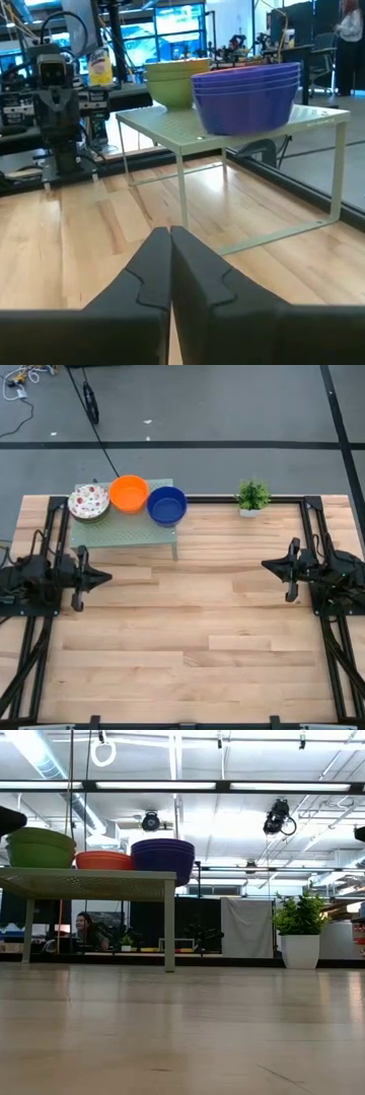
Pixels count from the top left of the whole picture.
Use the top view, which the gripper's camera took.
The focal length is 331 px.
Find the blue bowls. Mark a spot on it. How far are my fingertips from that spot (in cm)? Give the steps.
Where the fingertips would meet: pixel (170, 242), depth ≈ 10.9 cm
Blue bowls: pixel (245, 95), depth ≈ 32.9 cm
Ahead = object depth - fingertip depth = 32.9 - 10.9 = 22.0 cm
Right of the fingertips ≈ 9.7 cm
Down from the fingertips ≈ -10.9 cm
Distance = √(ahead² + right² + down²) = √(22.0² + 9.7² + (-10.9)²) = 26.4 cm
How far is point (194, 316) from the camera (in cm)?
7.4
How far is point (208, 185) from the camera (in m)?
0.639
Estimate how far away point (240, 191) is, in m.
0.595
